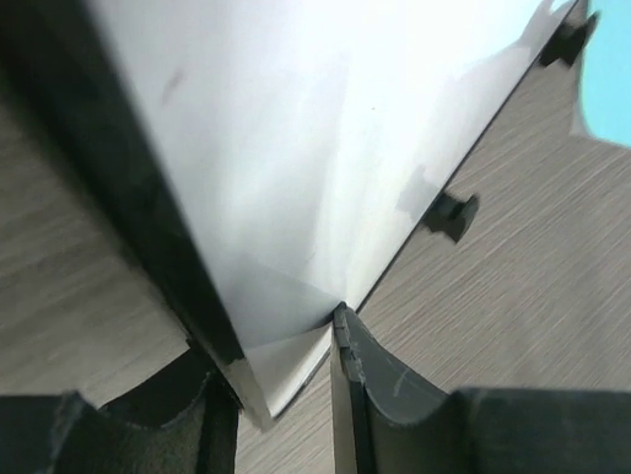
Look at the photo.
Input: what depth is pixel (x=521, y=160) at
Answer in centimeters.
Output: 30.8 cm
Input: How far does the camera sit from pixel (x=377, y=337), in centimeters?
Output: 25.2 cm
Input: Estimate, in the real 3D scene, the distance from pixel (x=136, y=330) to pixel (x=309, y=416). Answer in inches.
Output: 3.8 in
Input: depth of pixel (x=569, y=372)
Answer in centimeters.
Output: 36.4 cm
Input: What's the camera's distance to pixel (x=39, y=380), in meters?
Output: 0.164 m
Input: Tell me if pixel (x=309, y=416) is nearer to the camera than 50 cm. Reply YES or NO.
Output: YES
